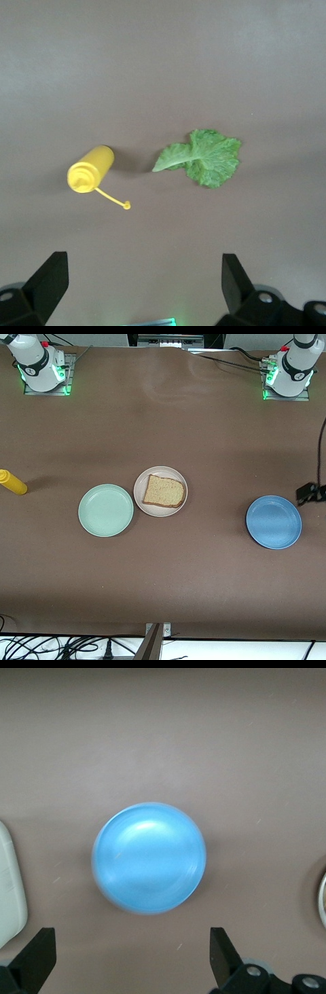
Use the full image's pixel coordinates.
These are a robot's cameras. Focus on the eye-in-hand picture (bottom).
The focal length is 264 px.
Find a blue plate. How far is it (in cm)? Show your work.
Location: (149, 857)
Edges: (148, 802), (148, 914)
Size in the image = 914 - 802 = 112 px
True size ~ 20.4 cm
Depth = focal length * true size / size in the image = 264 * 20.4 / 112 = 48.1 cm
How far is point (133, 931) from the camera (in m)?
0.509
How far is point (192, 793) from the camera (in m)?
0.482
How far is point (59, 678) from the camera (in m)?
0.455
